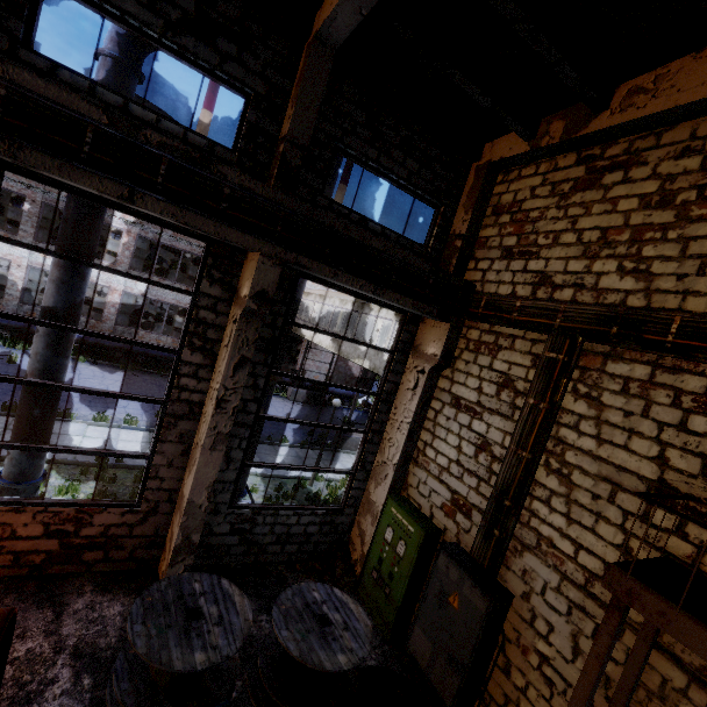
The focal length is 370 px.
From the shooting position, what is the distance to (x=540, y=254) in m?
7.10

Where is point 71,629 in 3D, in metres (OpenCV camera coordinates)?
(-4.31, 4.23, 5.59)

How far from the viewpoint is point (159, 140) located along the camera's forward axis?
16.7 ft

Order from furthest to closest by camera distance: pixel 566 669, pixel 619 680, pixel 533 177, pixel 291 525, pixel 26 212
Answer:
pixel 26 212, pixel 291 525, pixel 533 177, pixel 566 669, pixel 619 680

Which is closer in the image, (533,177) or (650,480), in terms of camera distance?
(650,480)

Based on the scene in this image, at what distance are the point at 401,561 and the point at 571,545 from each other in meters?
3.33

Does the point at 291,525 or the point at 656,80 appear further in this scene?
the point at 291,525

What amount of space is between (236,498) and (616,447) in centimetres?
766

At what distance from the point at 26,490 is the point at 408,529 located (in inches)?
289

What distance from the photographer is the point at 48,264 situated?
67.9 ft

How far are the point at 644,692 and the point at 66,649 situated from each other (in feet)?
25.4

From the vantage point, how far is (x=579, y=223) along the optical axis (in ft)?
21.6

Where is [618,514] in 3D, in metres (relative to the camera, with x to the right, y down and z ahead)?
(3.64, 2.22, 5.08)

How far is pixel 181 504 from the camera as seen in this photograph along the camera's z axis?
673 cm

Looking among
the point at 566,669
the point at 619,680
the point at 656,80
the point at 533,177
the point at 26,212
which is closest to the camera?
the point at 619,680

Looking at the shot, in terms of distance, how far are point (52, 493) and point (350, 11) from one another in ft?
39.0

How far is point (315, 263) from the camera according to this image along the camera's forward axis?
254 inches

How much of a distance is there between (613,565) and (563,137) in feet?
22.5

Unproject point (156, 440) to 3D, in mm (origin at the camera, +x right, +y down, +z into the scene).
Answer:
(-3621, 1602, 6799)

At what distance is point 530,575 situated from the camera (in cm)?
585

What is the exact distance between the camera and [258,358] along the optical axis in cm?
734

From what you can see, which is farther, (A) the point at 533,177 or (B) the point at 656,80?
(A) the point at 533,177

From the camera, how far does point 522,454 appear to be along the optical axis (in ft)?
20.9
